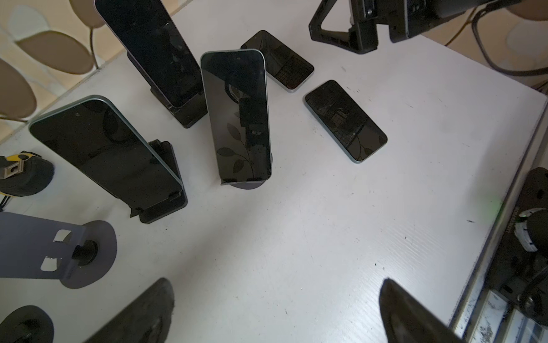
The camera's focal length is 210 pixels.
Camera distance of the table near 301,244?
It's 29.6 cm away.
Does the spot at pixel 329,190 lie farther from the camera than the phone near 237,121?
Yes
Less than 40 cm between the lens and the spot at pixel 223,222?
Yes
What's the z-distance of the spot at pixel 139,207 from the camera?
Maybe 29.4 cm.
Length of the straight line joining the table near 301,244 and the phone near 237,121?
Approximately 18.0 cm.
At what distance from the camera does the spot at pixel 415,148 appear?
It's about 33.8 cm away.
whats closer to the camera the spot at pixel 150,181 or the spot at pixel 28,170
The closer one is the spot at pixel 150,181.
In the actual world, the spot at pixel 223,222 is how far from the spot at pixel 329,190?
About 16.6 cm.
